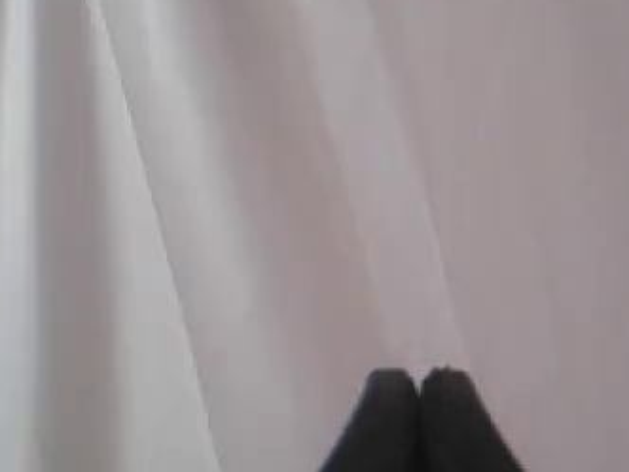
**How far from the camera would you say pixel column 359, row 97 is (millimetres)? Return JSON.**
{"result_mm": 483}

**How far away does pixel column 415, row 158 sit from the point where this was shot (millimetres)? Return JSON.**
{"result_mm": 480}

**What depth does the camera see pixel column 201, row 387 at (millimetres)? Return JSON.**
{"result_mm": 503}

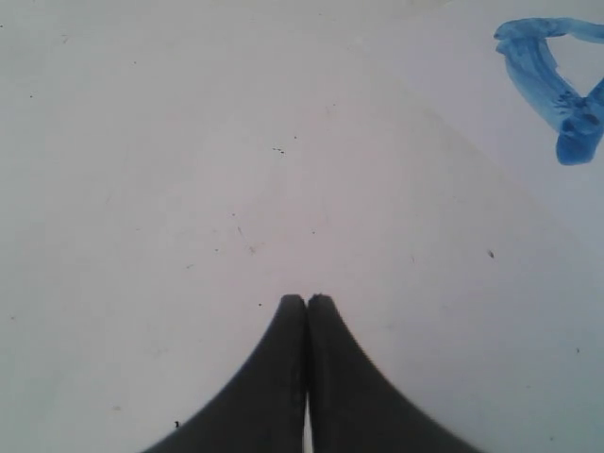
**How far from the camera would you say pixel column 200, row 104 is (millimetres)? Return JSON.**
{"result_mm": 362}

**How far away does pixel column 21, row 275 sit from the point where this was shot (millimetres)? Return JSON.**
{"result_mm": 281}

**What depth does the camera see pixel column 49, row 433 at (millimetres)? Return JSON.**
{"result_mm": 225}

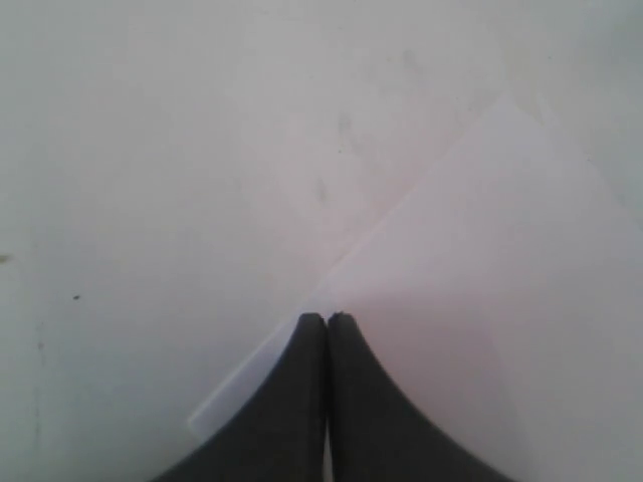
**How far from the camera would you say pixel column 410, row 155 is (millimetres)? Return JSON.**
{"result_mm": 182}

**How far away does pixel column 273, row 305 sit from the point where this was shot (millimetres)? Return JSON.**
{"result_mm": 131}

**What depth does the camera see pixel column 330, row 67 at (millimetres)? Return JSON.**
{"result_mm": 178}

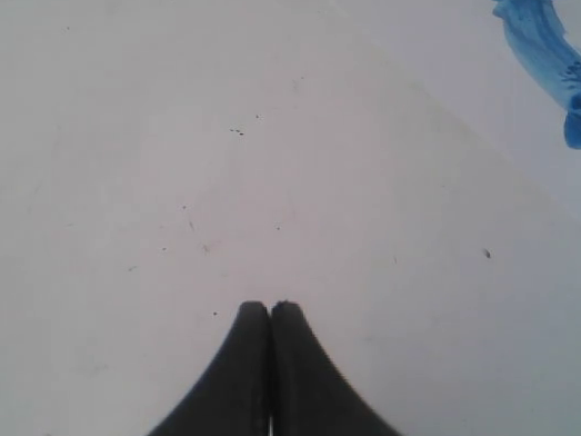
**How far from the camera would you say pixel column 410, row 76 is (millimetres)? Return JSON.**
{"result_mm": 340}

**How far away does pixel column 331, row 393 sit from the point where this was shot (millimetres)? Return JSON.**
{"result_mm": 83}

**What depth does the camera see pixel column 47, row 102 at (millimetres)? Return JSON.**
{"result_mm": 344}

